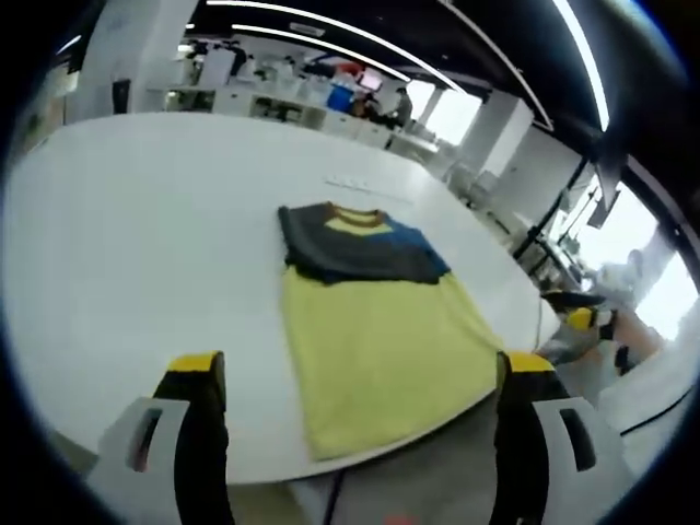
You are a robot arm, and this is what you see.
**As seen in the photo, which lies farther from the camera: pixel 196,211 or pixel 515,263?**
Pixel 515,263, I'd say.

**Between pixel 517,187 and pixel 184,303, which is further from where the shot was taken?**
pixel 517,187

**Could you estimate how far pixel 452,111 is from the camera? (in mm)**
Close to 5614 millimeters.

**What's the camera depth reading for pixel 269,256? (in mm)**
It's roughly 318 millimeters from the lens.

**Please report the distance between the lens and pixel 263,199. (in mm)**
Roughly 418 millimeters.

